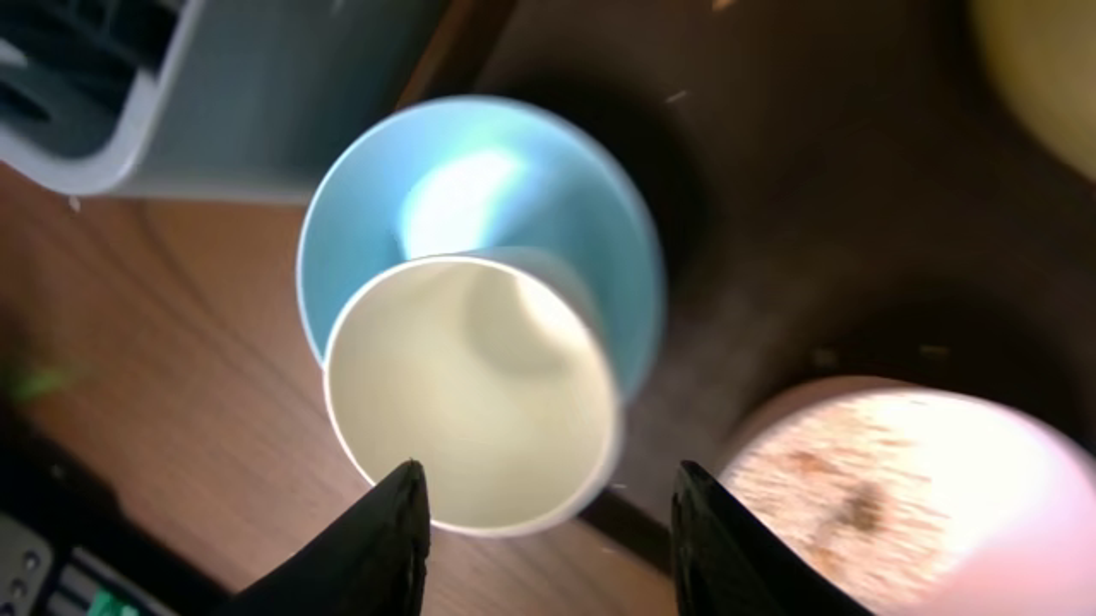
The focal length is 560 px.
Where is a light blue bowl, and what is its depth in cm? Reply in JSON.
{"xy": [473, 173], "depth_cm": 20.8}
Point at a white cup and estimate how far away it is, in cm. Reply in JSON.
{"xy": [519, 361], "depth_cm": 21.6}
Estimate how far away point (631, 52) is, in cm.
19.6
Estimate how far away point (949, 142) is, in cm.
18.6
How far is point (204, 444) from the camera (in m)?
0.267
